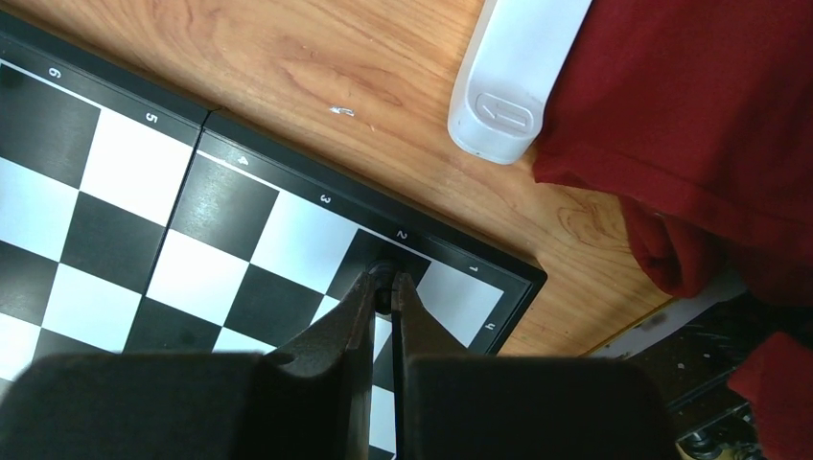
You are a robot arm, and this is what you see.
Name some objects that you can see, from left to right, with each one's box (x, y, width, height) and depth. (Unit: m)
1. black and white chessboard: [0, 12, 546, 447]; 0.151 m
2. white plastic remote: [448, 0, 144, 164]; 0.134 m
3. dark red cloth: [534, 0, 279, 305]; 0.113 m

